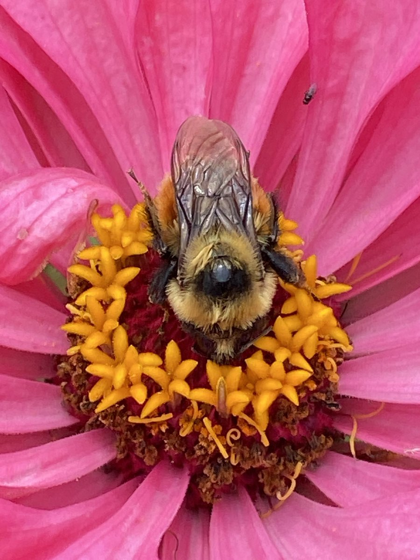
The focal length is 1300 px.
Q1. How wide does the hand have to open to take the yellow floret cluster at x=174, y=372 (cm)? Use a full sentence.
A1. A grasp on the yellow floret cluster at x=174, y=372 requires a jaw opening of about 2.0 centimeters.

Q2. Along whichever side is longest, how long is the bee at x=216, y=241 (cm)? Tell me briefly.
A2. The length of the bee at x=216, y=241 is about 1.6 centimeters.

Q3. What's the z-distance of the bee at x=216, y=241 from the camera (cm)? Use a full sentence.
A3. The photo places the bee at x=216, y=241 at a depth of 8.5 centimeters.

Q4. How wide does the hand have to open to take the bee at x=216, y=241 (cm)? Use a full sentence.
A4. Side to side, the width of the bee at x=216, y=241 is about 0.8 centimeters.

